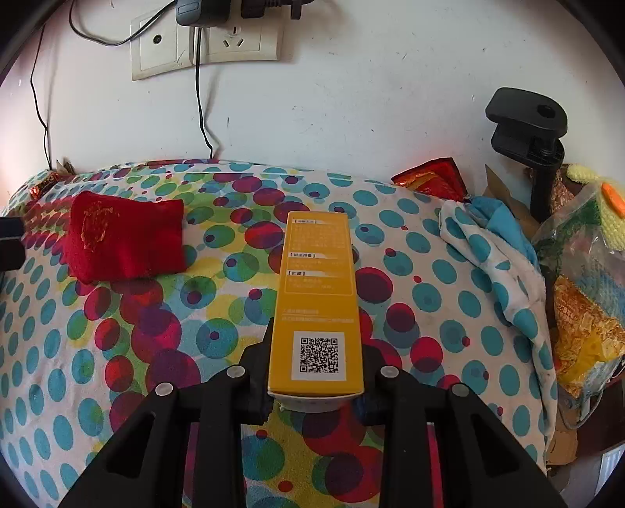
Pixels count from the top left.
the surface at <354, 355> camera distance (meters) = 0.072
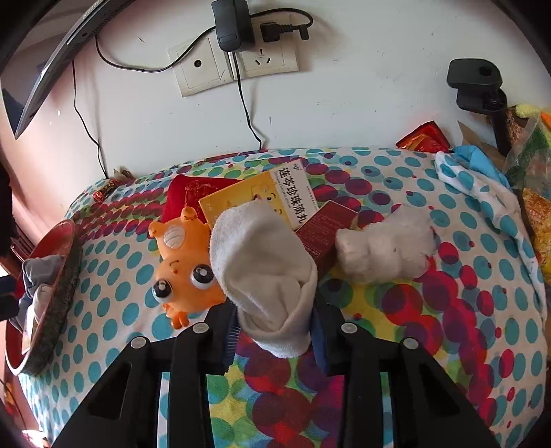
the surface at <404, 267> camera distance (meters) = 0.116
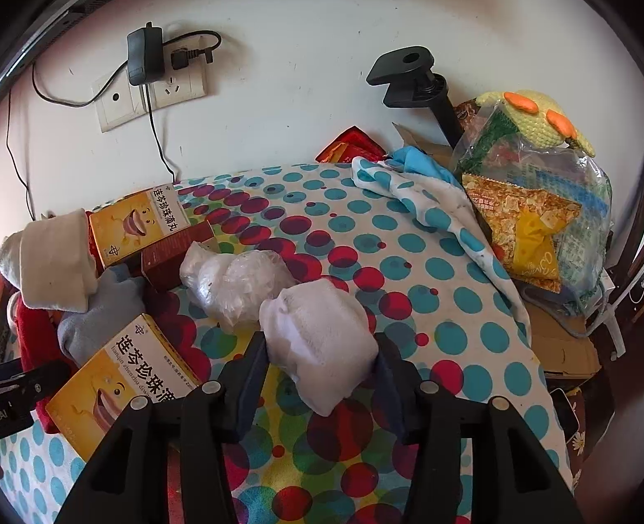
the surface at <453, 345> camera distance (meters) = 0.137
